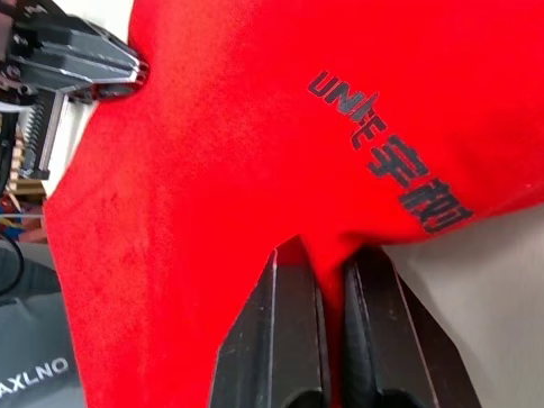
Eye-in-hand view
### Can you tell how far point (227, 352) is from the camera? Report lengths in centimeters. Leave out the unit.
6.5

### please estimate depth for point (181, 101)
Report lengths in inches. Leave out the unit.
5.9

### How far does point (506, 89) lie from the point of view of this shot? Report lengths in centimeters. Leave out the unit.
6.5

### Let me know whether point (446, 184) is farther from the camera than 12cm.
no

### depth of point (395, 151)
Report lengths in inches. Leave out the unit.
3.0

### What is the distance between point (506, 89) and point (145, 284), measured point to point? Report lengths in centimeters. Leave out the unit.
12.0

